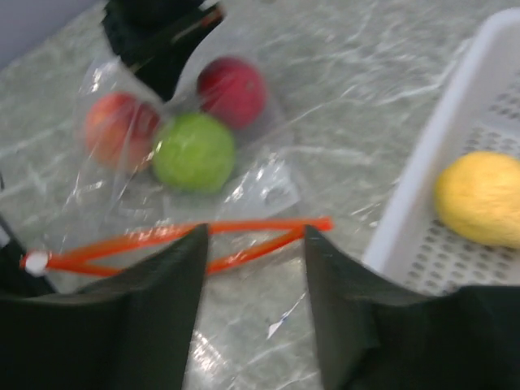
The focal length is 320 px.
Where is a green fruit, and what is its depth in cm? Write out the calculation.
Pixel: (193, 156)
Edge pixels: (154, 145), (234, 158)
Size in the image = √((234 − 154)² + (158 − 145)²) = 81 px
Physical size ≈ 7.8 cm
Depth = focal length × physical size ÷ size in the image = 320 × 7.8 ÷ 81 = 30.8 cm
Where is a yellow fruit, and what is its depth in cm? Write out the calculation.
Pixel: (477, 190)
Edge pixels: (477, 152), (477, 242)
Size in the image = 242 − 152 = 90 px
Physical size ≈ 7.4 cm
Depth = focal length × physical size ÷ size in the image = 320 × 7.4 ÷ 90 = 26.3 cm
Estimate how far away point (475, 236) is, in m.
0.255
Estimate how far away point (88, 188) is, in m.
0.356
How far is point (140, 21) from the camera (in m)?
0.257
